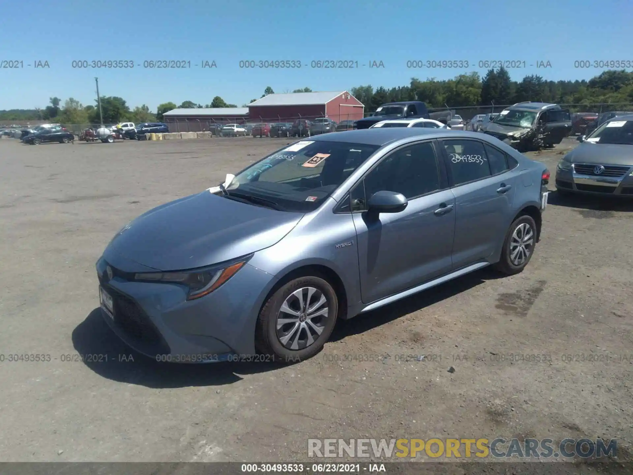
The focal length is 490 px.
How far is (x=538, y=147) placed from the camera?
63.5 feet

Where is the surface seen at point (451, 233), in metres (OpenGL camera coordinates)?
(1.28, 0.04, -4.68)

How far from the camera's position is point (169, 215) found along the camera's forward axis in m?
4.29

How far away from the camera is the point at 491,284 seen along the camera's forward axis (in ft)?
18.0

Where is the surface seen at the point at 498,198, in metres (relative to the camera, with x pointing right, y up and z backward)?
(1.89, 0.41, -5.13)

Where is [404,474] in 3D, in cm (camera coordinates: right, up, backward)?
(49, -132, -274)

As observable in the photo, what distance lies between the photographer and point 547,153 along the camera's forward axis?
18891mm

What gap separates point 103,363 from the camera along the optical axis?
12.6ft

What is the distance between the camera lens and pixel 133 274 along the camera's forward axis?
356 cm

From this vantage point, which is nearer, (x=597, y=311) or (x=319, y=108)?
(x=597, y=311)

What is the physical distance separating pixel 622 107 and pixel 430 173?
3545 centimetres

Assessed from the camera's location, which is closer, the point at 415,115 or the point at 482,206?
the point at 482,206

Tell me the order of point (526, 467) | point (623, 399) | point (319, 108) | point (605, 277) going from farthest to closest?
point (319, 108), point (605, 277), point (623, 399), point (526, 467)

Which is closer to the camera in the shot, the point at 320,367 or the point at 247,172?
the point at 320,367

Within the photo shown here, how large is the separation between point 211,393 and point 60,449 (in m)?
0.96

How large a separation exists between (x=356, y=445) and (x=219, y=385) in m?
1.13

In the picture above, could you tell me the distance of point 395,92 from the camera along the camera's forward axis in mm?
78250

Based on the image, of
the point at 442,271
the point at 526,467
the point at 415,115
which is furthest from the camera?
the point at 415,115

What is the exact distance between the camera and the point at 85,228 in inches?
314

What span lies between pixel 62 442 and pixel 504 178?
4.63 meters

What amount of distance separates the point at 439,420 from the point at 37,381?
2.88 meters

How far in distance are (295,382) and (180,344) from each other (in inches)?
34.1

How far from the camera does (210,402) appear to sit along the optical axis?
11.0 feet
